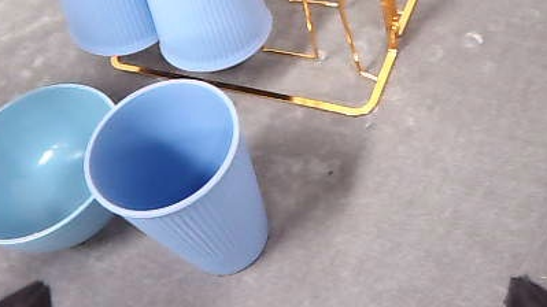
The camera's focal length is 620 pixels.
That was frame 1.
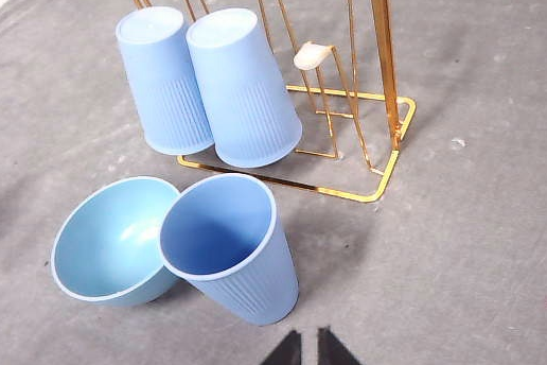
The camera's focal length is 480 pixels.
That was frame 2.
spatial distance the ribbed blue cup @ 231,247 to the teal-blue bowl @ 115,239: 14.0 centimetres
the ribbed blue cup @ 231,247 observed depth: 37.3 centimetres
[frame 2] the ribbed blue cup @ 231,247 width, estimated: 7.6 centimetres
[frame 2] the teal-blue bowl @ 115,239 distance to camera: 44.5 centimetres
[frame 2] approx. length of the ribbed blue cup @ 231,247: 10.9 centimetres
